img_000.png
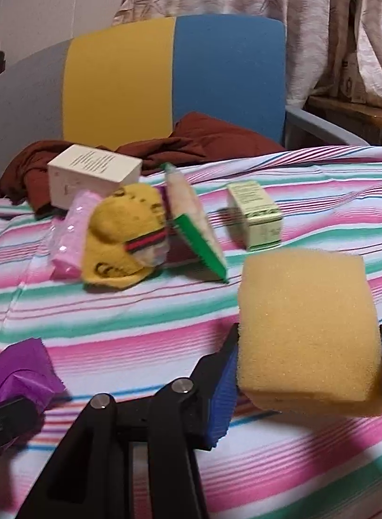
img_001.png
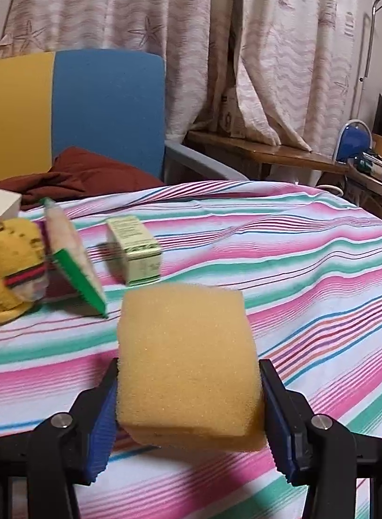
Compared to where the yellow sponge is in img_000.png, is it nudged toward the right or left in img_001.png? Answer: left
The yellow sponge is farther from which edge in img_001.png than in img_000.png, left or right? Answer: right
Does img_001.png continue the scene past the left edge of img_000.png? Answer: no
